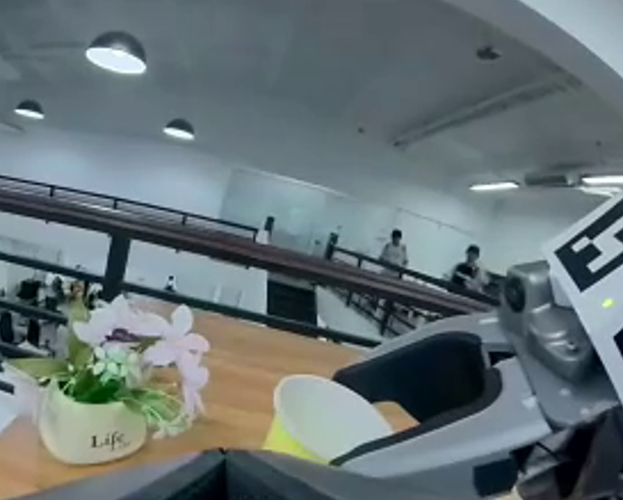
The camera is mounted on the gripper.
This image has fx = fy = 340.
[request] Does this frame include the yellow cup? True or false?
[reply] True
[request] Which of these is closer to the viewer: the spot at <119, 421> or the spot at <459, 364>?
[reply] That's the spot at <459, 364>.
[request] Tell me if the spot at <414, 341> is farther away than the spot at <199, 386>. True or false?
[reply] False
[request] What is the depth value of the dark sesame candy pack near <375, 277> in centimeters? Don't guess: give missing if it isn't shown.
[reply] missing
